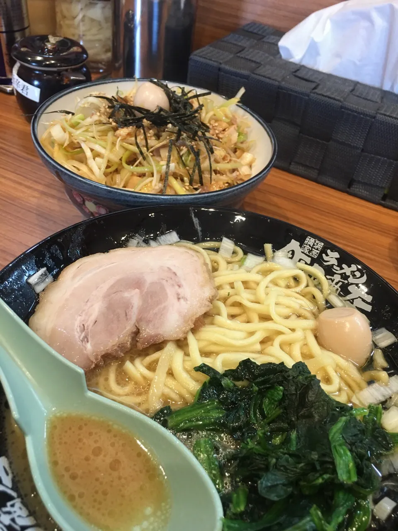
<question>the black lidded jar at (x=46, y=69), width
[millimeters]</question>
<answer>63 millimeters.</answer>
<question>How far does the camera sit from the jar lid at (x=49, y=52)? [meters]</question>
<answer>0.436 meters.</answer>
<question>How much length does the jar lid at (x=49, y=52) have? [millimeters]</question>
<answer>59 millimeters.</answer>
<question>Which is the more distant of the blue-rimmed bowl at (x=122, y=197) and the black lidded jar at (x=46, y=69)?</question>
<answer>The black lidded jar.</answer>
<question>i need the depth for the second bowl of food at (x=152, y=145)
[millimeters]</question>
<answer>372 millimeters.</answer>
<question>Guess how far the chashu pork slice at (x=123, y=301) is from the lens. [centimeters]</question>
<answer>29.5 centimeters.</answer>
